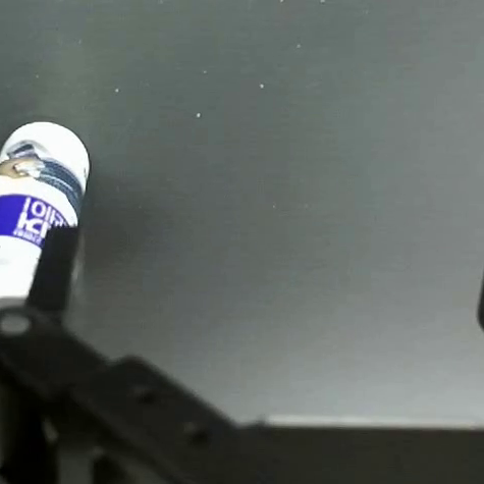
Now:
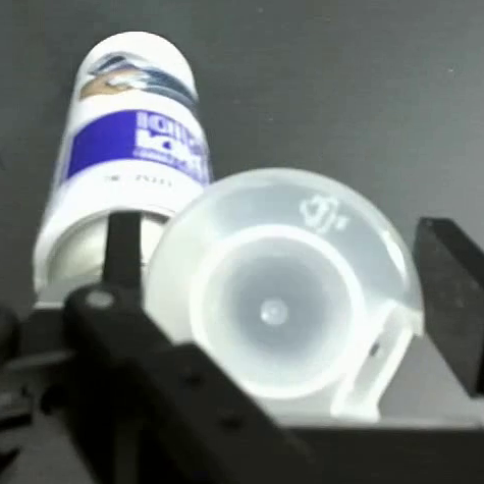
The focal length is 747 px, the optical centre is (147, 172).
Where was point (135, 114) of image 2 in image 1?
[23, 198]
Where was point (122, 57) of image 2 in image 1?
[32, 146]
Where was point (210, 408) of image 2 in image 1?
on the gripper
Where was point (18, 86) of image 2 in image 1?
out of view
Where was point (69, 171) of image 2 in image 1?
out of view
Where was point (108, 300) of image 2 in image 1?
on the gripper
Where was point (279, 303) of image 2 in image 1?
hidden
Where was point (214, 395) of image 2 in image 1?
on the gripper
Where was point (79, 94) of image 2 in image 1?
out of view
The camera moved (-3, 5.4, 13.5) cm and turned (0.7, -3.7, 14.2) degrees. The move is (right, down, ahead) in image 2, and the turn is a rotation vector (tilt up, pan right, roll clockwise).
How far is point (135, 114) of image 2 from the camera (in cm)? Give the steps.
Same point in image 1: (23, 198)
Lens distortion: small
With the camera's turn undone = (23, 198) rotated by (-0.7, 3.7, -14.2) degrees = (83, 230)
Disparity in y = 230 − 114 = 116 px
Pixels from centre = 230 − 172 = 58 px
Depth = (focal length × move down − pixels from centre × move ahead) / disparity = (747 × 5.4 − 58 × 13.5) / 116 = (4033.8 − 783) / 116 = 3250.8 / 116 = 28.0 cm
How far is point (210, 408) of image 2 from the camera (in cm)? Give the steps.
Same point in image 1: it moves with the camera, so can't triangulate
Depth by eye ≈ 8.9 cm
